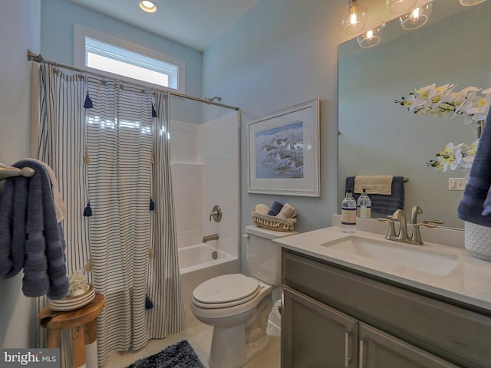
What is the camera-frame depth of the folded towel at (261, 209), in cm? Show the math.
Opposite edges: (254, 206), (268, 211)
Actual size across the view ≈ 12.2 cm
Size in the image = √((268 − 254)² + (211 − 206)²) = 15 px
Focal length ≈ 220 px
Depth = focal length × actual size / size in the image = 220 × 12.2 / 15 = 178.9 cm
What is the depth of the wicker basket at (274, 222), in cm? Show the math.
Opposite edges: (251, 218), (294, 226)
Actual size across the view ≈ 32.2 cm
Size in the image = √((294 − 251)² + (226 − 218)²) = 44 px
Depth = focal length × actual size / size in the image = 220 × 32.2 / 44 = 161.0 cm
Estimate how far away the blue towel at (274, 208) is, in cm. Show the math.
Opposite edges: (279, 202), (271, 215)
Actual size across the view ≈ 12.8 cm
Size in the image = √((279 − 271)² + (215 − 202)²) = 15 px
Depth = focal length × actual size / size in the image = 220 × 12.8 / 15 = 187.7 cm
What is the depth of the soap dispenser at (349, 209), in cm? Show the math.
Opposite edges: (349, 190), (349, 233)
Actual size across the view ≈ 24.1 cm
Size in the image = 233 − 190 = 43 px
Depth = focal length × actual size / size in the image = 220 × 24.1 / 43 = 123.3 cm
